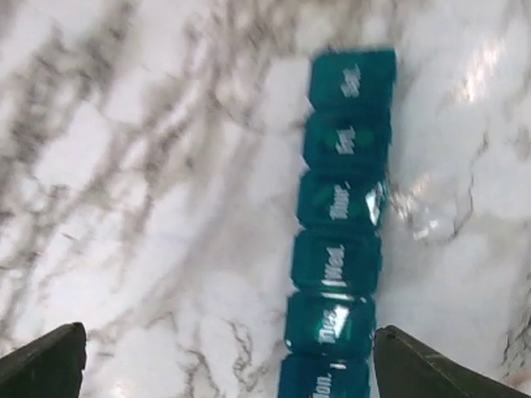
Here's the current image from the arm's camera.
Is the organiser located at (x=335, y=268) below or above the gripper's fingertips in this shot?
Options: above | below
above

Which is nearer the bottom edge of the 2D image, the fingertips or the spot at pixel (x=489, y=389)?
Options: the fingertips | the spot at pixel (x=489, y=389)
the spot at pixel (x=489, y=389)

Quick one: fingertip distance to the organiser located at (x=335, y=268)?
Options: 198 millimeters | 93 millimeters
93 millimeters

